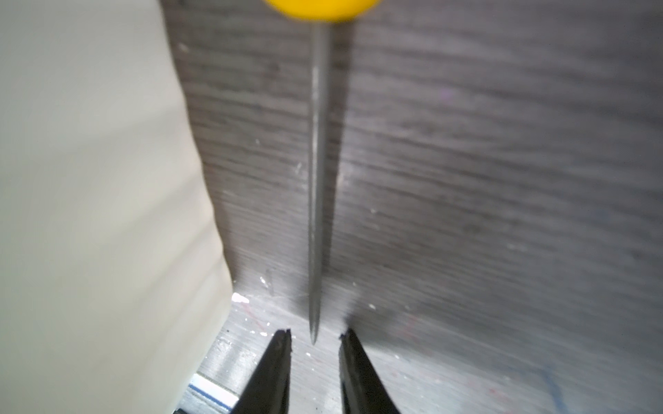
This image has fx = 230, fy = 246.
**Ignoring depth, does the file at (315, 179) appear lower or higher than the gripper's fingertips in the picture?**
higher

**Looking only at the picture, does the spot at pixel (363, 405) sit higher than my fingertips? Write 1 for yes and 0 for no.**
0

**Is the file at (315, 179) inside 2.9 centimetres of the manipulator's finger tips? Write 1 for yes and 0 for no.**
0

